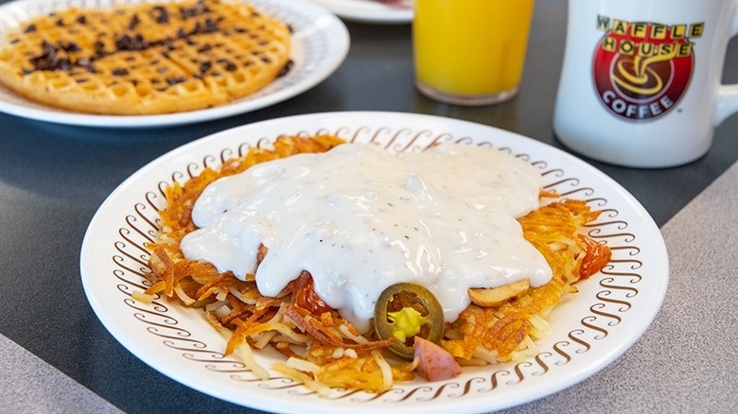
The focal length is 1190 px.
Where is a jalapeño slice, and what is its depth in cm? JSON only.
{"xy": [408, 317], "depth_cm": 45.2}
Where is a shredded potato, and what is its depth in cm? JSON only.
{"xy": [329, 332], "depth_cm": 45.5}
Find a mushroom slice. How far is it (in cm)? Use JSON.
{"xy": [498, 293], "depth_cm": 46.8}
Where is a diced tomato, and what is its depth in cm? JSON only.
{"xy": [593, 256], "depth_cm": 50.4}
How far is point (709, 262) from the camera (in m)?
0.561
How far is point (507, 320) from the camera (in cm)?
46.3
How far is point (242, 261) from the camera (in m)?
0.486
